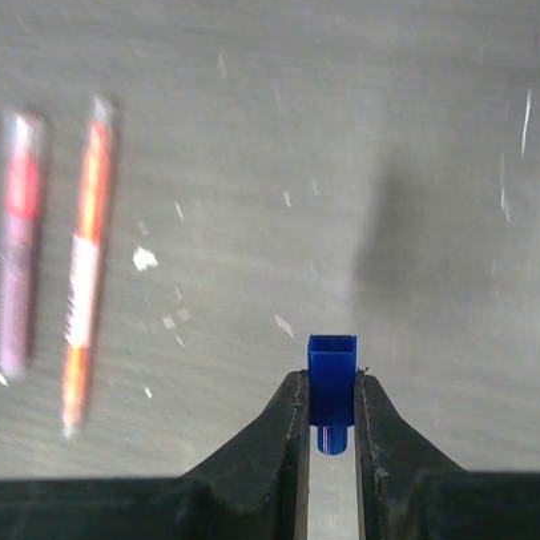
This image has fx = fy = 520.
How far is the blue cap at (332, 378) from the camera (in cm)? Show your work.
Physical span ≈ 3.4 cm
Edge pixels: (332, 335), (332, 454)
Apparent span = 454 - 335 = 119 px
Distance from the camera = focal length · physical span / apparent span = 520 · 3.4 / 119 = 14.9 cm
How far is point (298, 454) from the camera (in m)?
0.093
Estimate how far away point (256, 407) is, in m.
0.229
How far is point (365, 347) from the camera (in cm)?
20.8
